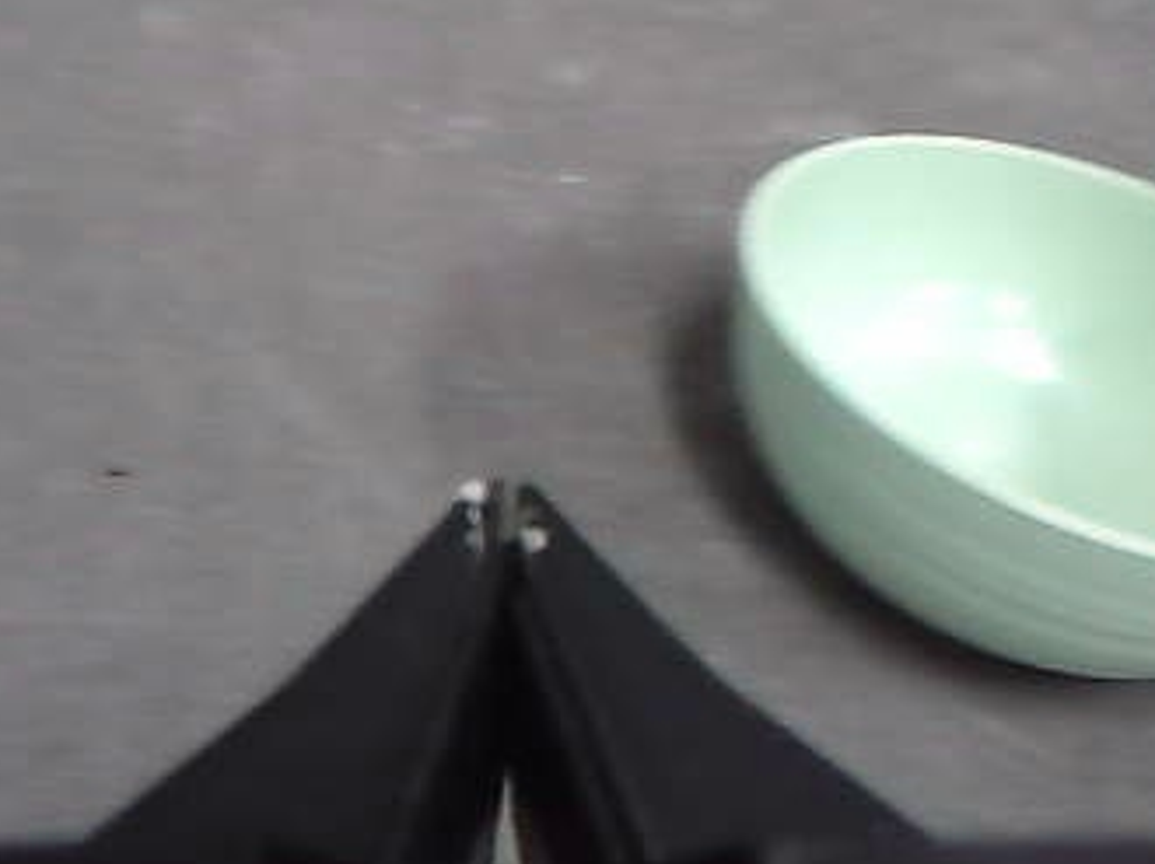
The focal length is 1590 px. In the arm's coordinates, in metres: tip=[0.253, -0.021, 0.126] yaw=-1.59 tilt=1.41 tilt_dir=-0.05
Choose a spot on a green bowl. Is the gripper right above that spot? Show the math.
Green bowl: pixel (1090, 404)
Where the gripper would land: below the image
Gap right in the image ≈ 0.158 m
Gap up in the image ≈ 0.194 m
Image right, in the arm's axes = (cos(yaw), sin(yaw)) = (cos(-1.59), sin(-1.59)) = (-0.019, -1.000)
Image up, in the arm's axes = (-sin(yaw), cos(yaw)) = (1.000, -0.019)
Move = gap right · image right + gap up · image up = 0.158 · (-0.019, -1.000) + 0.194 · (1.000, -0.019) = (0.191, -0.162) m
Goal = tip + move = (0.253, -0.021) + (0.191, -0.162) = (0.444, -0.183) m
Distance to move = √(0.191² + (-0.162)²) = 0.250 m
Lined up (within 0.02 m)? 0.250 ≥ 0.02, so no
